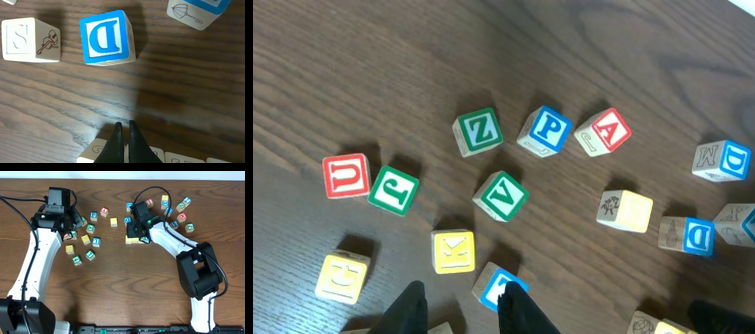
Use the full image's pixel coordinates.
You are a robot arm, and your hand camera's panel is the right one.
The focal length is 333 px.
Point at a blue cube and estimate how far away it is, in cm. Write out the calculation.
Pixel: (493, 290)
Opposite edges: (488, 307), (509, 273)
Size in the image = sqrt((509 - 488)^2 + (307 - 273)^2) = 40 px
Real size: about 3.1 cm
Distance = focal length * real size / size in the image = 333 * 3.1 / 40 = 25.8 cm
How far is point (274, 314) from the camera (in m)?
0.256
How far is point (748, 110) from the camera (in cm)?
34.3
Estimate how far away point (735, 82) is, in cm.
34.3
